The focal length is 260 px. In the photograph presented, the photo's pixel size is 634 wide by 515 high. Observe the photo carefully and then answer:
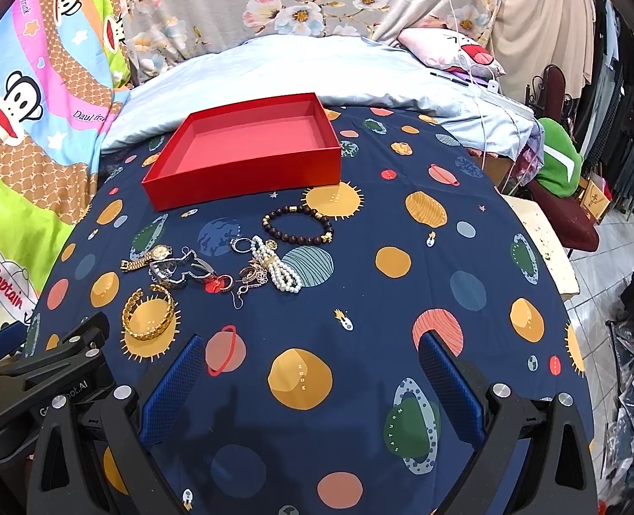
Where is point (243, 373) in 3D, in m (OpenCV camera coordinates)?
(-0.055, 0.088, 0.181)

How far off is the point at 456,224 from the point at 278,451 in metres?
0.28

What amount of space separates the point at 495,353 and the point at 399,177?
0.24 meters

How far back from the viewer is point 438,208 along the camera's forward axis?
0.28 meters

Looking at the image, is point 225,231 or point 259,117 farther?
point 259,117

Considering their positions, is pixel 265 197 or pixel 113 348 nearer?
pixel 113 348

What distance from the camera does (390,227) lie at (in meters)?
0.27

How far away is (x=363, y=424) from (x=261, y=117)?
0.49 metres

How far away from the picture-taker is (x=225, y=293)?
8.90 inches

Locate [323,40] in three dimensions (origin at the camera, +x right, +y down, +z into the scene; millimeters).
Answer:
(33, -967, 886)

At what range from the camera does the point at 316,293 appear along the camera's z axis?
0.22m

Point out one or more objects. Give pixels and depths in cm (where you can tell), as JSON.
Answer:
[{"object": "dark bead bracelet", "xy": [297, 224]}, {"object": "empty red tray", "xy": [246, 144], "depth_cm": 39.0}, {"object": "gold watch", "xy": [145, 258], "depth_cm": 25.2}, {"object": "pale blue quilt", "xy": [288, 67], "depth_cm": 64.0}, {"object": "chair", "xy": [566, 220]}, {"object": "pearl bracelet", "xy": [278, 263]}]

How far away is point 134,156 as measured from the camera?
0.43m

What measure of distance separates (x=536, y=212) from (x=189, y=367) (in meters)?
1.00

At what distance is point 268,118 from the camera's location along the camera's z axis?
0.44m

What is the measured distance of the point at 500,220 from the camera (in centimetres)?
27.5

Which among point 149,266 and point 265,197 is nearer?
point 149,266

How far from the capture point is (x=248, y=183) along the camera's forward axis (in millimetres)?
290
